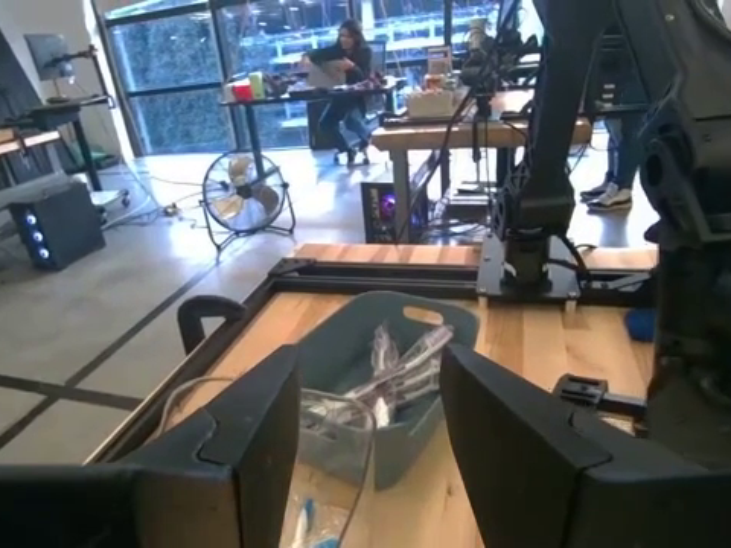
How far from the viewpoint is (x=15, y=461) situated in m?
1.653

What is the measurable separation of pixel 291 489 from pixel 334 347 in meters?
0.162

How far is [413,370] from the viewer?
0.504m

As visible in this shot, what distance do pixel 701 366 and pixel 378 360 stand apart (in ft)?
0.982

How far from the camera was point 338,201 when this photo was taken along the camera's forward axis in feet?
12.783

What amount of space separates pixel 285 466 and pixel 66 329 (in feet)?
9.642

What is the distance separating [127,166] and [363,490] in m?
5.407

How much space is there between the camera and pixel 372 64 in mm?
3822

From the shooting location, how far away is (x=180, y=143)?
5106 mm

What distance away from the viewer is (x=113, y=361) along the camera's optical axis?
220.4 cm

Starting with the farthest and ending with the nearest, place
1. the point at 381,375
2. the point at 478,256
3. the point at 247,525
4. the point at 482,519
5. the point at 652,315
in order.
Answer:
the point at 478,256
the point at 652,315
the point at 381,375
the point at 482,519
the point at 247,525

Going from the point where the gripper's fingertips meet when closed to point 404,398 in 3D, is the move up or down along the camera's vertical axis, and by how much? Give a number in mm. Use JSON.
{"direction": "down", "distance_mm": 102}

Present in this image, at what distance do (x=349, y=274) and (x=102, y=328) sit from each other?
221.3 centimetres

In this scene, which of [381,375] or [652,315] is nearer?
[381,375]

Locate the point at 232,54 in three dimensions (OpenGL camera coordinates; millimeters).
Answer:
(-1269, 2088, -4604)

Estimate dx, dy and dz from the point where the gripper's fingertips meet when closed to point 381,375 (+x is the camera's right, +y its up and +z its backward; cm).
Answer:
(1.3, -8.3, -39.6)

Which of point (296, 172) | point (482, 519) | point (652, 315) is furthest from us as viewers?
point (296, 172)

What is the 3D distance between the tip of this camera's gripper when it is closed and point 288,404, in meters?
0.032

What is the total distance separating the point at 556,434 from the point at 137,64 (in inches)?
226.14

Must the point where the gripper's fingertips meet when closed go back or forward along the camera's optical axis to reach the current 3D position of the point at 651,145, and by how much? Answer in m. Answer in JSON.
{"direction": "forward", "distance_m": 0.193}

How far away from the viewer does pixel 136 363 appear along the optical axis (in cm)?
219.0

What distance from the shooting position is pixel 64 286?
3.050 meters

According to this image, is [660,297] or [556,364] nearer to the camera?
[660,297]

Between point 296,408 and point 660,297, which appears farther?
point 660,297

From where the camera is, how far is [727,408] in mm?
290

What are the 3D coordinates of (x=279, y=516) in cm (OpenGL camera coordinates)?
(-1.4, -4.1, -8.1)

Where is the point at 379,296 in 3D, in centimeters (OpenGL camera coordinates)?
(1.5, -2.6, -57.3)
